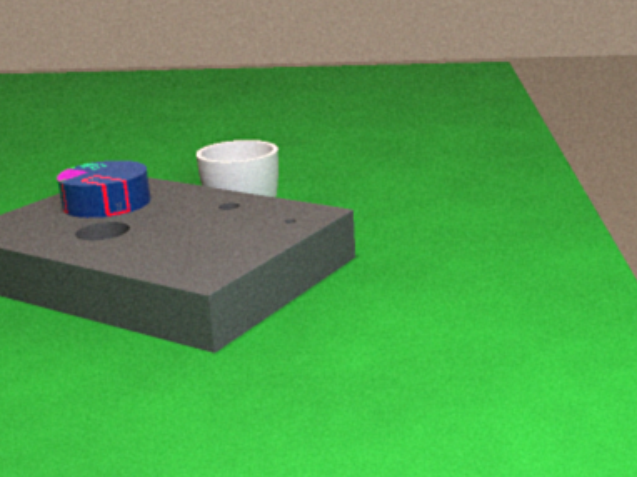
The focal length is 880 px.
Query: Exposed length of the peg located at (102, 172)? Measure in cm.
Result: 2
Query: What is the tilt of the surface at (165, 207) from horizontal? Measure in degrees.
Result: 0
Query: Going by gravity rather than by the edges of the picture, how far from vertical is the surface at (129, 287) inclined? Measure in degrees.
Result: 1
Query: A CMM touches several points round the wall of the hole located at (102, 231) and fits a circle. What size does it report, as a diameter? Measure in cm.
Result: 3
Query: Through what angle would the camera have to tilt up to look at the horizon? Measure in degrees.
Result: 21
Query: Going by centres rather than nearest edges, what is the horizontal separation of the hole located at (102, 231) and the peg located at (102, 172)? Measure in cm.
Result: 5
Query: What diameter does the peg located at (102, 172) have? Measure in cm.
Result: 5
